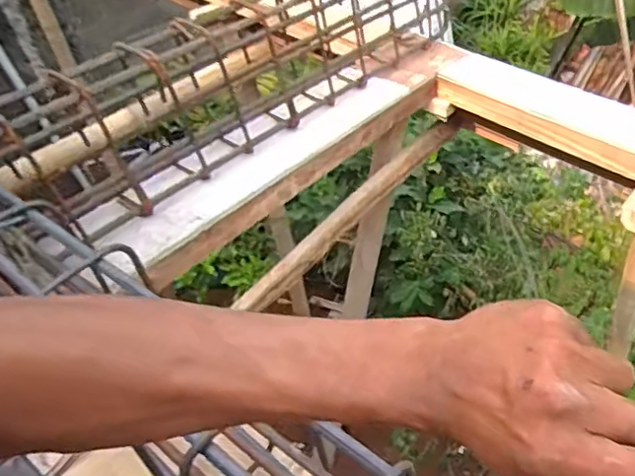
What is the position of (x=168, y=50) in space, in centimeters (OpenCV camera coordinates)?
(-23.0, -30.1, 103.1)

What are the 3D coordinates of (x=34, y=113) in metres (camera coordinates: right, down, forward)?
(-0.373, -0.169, 0.910)

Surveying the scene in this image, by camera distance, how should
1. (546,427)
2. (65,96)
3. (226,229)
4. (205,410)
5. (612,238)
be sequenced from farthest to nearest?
1. (612,238)
2. (226,229)
3. (65,96)
4. (205,410)
5. (546,427)

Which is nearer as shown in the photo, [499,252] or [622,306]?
[622,306]

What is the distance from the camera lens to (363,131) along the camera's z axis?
50.00 inches

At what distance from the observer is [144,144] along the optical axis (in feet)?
3.60

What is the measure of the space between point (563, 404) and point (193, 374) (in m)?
0.17

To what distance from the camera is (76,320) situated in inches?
11.73

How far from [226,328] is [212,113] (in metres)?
0.89

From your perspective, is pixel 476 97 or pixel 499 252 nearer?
pixel 476 97

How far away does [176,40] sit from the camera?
107.3 cm

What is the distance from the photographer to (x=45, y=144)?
3.171ft

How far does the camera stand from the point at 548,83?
152.4cm

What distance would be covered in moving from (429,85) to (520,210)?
54.25 inches

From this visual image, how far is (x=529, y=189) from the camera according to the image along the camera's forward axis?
2648 mm

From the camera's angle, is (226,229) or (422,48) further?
(422,48)

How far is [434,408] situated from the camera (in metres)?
0.29

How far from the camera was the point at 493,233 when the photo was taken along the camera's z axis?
2.61m

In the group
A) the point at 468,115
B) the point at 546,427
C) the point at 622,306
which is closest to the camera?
the point at 546,427

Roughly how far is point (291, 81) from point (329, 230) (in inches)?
12.50

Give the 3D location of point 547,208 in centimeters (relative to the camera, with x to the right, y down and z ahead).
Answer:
(99.5, -13.0, 245.5)

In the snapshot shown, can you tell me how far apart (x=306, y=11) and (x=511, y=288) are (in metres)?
1.54

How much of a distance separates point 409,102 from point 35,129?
737 mm
